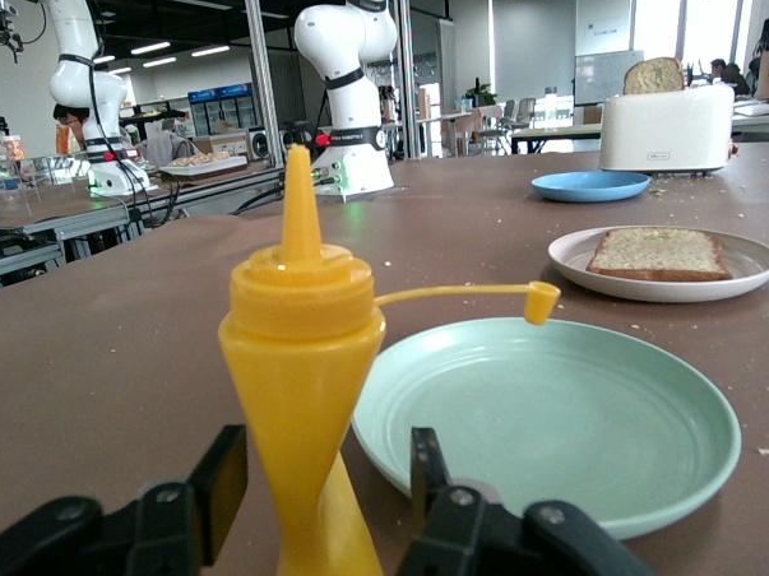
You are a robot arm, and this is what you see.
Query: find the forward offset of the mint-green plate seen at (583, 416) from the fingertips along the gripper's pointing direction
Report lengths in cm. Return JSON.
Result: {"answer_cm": 11.6}
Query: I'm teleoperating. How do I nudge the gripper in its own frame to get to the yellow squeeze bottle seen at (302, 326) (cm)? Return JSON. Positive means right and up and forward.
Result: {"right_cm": -0.4, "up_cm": 5.1, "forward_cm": -3.9}
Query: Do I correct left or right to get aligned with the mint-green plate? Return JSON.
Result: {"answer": "right"}
